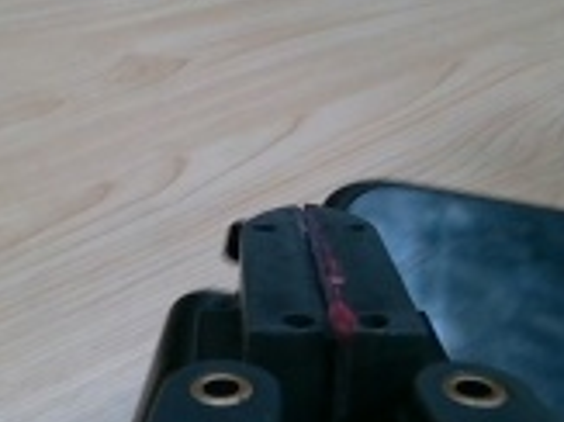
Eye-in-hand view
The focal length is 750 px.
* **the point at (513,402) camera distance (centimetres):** 7
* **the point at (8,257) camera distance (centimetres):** 24
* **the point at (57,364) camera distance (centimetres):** 21
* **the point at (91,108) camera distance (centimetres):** 31
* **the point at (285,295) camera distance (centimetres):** 9
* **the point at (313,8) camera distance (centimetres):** 42
